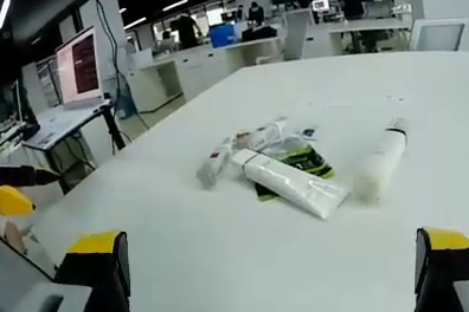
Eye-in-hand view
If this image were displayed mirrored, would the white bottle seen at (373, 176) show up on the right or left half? left
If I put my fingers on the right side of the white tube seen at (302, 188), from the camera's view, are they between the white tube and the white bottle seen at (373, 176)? yes
